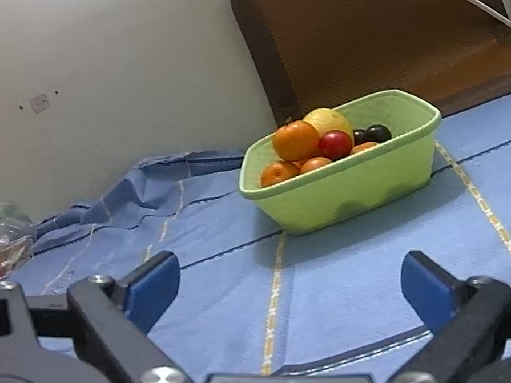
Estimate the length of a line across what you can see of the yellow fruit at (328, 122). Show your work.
True size ≈ 4.3 cm
Edges: (305, 121), (348, 123)
Size in the image = √((348 - 305)² + (123 - 121)²) = 43 px
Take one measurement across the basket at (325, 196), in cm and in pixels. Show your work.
True size ≈ 15.5 cm
Edges: (253, 200), (439, 122)
Size in the image = √((439 - 253)² + (200 - 122)²) = 202 px
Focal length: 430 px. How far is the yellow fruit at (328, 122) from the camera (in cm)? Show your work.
Distance = focal length × true size / size in the image = 430 × 4.3 / 43 = 43.0 cm
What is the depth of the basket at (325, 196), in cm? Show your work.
Distance = focal length × true size / size in the image = 430 × 15.5 / 202 = 33.0 cm
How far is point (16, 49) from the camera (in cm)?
57.6
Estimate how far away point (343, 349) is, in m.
0.215
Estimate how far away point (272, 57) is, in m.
0.581
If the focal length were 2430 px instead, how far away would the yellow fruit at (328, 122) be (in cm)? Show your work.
Distance = focal length × true size / size in the image = 2430 × 4.3 / 43 = 243.0 cm
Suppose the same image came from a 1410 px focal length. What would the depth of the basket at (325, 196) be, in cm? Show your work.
Distance = focal length × true size / size in the image = 1410 × 15.5 / 202 = 108.2 cm
